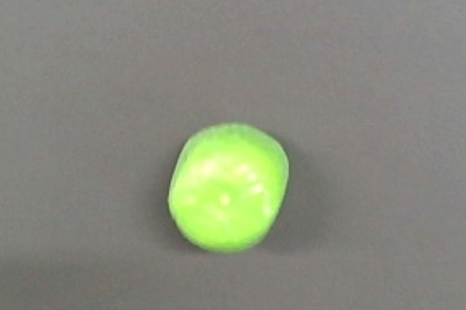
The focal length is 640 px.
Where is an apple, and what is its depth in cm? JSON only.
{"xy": [227, 187], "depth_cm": 35.0}
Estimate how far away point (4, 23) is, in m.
0.402
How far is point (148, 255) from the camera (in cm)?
42.9
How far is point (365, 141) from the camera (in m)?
0.412
